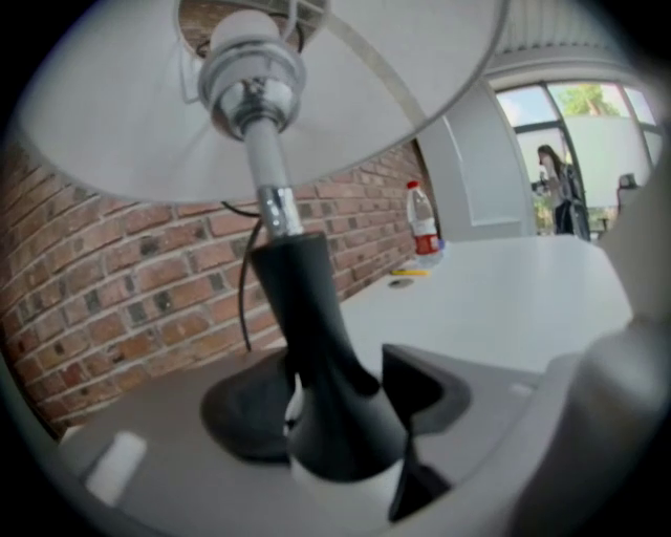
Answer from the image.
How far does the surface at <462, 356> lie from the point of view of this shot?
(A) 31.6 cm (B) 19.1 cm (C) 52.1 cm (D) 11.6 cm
D
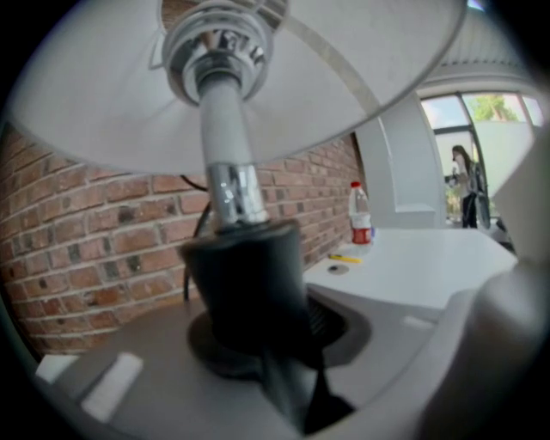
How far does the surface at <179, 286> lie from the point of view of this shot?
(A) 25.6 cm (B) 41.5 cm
A
